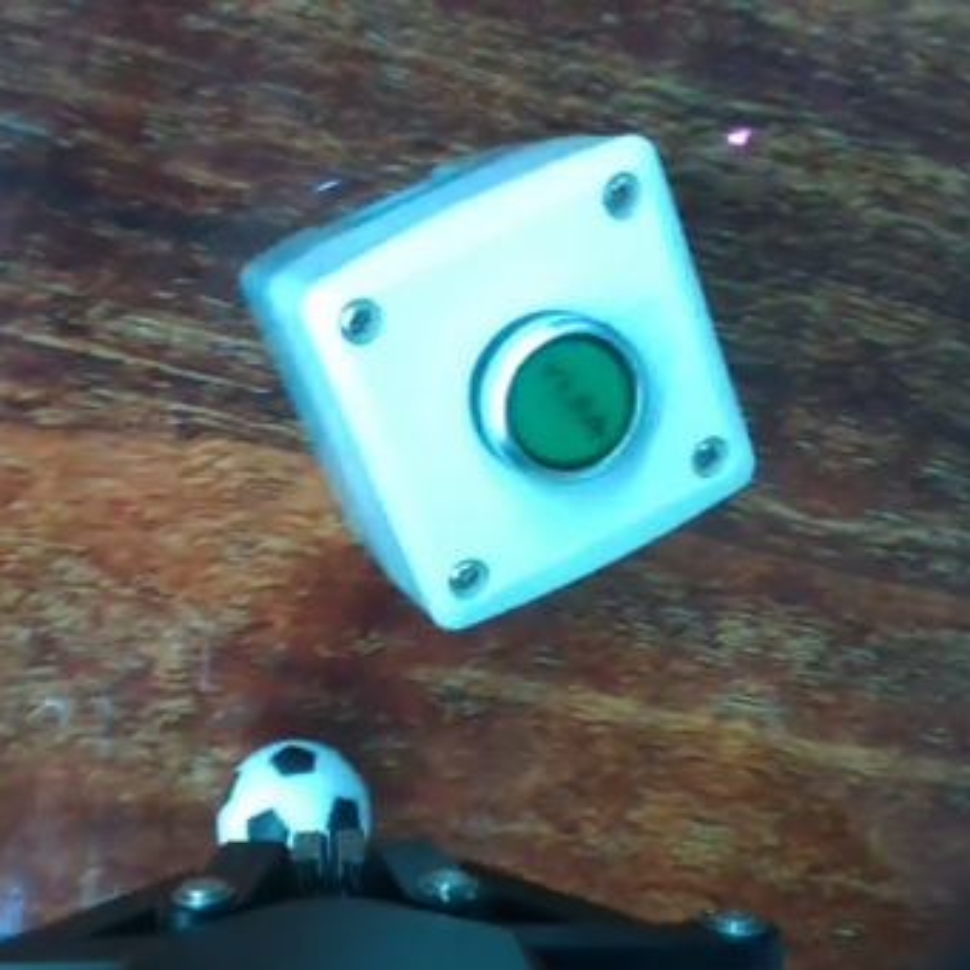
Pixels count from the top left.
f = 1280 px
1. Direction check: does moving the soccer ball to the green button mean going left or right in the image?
right
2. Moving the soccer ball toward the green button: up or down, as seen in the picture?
up
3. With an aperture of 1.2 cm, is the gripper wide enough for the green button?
nope
